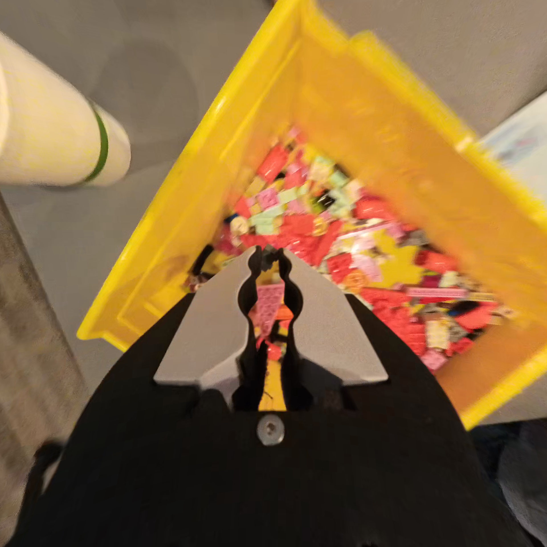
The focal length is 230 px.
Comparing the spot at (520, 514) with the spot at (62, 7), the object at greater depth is the spot at (520, 514).
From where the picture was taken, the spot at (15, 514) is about 136.4 cm away.
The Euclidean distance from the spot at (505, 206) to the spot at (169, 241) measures 19.0 cm.
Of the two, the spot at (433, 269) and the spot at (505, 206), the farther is the spot at (433, 269).
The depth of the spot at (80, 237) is 23.4 cm.
